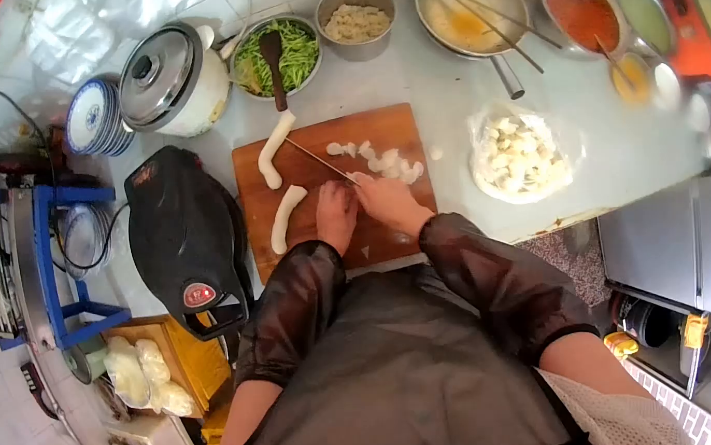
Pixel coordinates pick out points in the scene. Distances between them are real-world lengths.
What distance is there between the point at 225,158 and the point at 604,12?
0.97 metres

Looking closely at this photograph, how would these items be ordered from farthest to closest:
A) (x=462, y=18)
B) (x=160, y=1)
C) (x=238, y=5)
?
(x=462, y=18)
(x=238, y=5)
(x=160, y=1)

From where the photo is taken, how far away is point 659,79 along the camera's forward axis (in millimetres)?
497

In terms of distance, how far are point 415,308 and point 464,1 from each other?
60.7cm

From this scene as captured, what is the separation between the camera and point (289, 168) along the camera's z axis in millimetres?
611

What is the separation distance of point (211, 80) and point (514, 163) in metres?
0.65

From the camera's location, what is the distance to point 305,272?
19.29 inches

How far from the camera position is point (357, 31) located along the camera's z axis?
1.903 feet

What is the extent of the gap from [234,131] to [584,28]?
0.83m

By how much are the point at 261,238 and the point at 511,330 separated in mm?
489

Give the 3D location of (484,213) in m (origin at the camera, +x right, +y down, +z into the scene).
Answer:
(0.269, -0.017, 0.628)

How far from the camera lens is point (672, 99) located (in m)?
0.51

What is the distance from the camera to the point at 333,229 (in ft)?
1.81

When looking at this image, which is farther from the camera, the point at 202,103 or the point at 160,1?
the point at 202,103

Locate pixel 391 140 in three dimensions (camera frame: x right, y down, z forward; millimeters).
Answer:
(70, -161, 608)

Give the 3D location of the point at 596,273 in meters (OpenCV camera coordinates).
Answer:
(1.295, 0.311, 1.351)

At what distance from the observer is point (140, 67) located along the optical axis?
42.5 centimetres

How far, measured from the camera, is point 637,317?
1058 mm

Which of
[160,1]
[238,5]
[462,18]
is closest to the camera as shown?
[160,1]

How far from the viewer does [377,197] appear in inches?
20.46

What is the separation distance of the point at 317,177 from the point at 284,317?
0.30 metres

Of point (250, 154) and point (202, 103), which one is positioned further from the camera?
point (250, 154)

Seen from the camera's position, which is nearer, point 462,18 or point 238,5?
point 238,5
